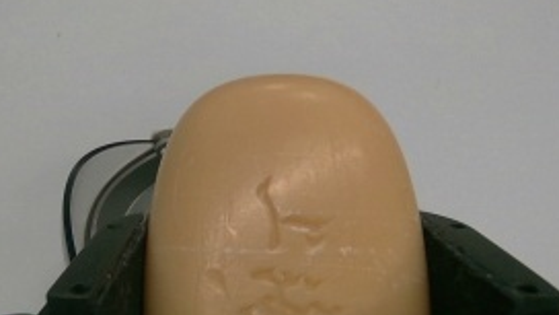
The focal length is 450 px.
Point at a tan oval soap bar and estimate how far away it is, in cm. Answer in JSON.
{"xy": [288, 295], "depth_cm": 7.0}
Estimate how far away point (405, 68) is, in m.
0.245
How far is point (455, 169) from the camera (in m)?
0.214
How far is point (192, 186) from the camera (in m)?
0.078
